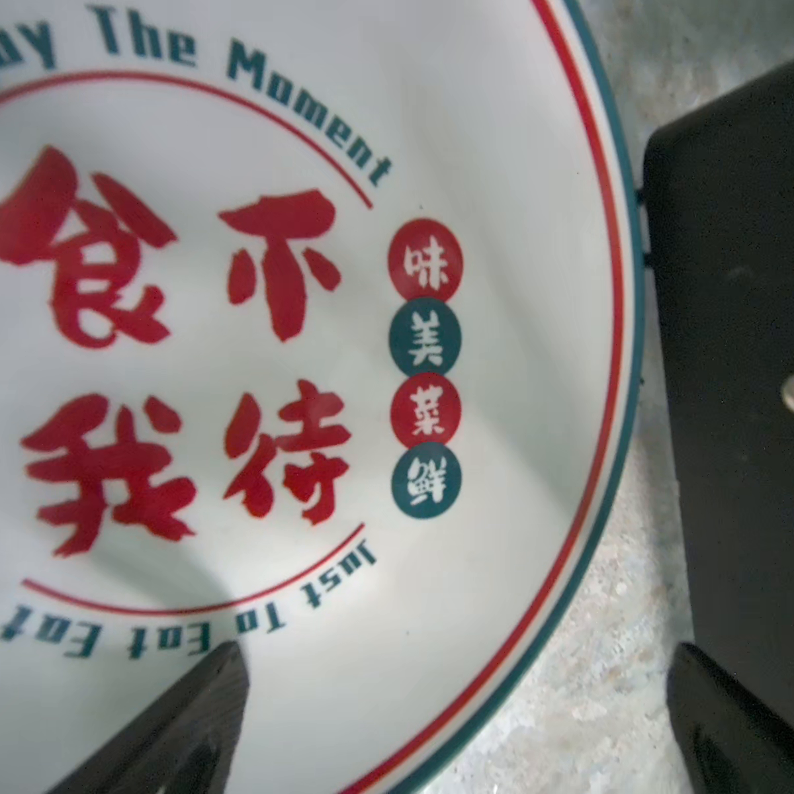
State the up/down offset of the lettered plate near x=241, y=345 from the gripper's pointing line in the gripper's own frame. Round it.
About 6 centimeters up.

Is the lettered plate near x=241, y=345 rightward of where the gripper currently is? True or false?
False.

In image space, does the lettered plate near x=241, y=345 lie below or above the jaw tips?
In the image, the lettered plate near x=241, y=345 is above the jaw tips.

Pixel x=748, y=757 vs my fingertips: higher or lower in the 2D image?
In the 2D image, pixel x=748, y=757 appears lower than the fingertips.

